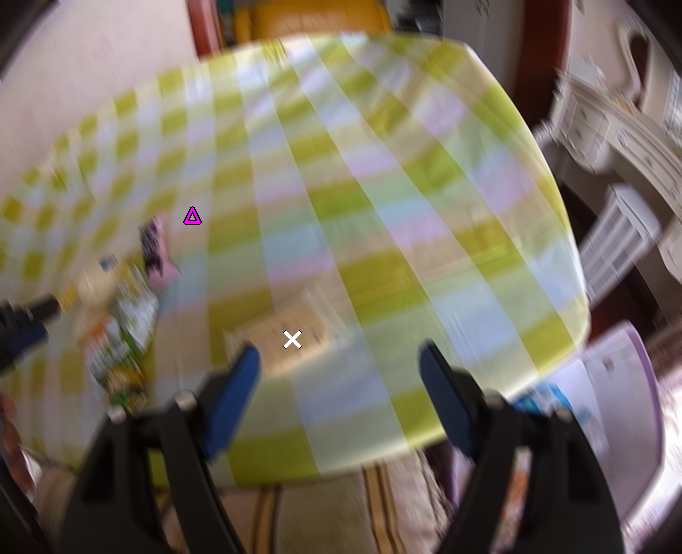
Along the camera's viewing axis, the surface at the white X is 16.3 cm out.
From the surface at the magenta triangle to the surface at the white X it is 21.3 cm.
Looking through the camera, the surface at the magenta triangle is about 27.2 cm away.
